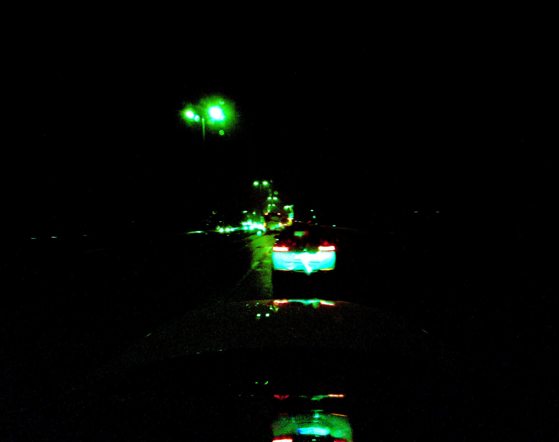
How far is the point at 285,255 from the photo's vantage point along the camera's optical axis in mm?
5182

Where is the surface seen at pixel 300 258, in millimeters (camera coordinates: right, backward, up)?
(407, -5100, -925)

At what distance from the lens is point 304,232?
17.3 feet

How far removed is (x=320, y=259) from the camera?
5.16 m

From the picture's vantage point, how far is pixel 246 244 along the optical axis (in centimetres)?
1483

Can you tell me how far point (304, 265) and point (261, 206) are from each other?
41061 mm

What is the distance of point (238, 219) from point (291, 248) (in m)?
65.9

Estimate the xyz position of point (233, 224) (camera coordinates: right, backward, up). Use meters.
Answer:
(-16.46, -69.21, -1.72)

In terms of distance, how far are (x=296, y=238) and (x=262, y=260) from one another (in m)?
3.78

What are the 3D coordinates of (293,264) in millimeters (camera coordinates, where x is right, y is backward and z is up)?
(252, -5135, -1096)

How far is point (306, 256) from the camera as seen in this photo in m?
5.11

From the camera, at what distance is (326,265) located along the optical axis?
5111mm

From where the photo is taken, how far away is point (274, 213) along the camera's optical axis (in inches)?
1245

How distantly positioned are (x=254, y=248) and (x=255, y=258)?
3.44 m

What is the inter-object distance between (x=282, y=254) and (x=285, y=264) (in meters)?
0.24

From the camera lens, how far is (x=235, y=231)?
907 inches

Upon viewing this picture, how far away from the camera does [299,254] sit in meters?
5.13
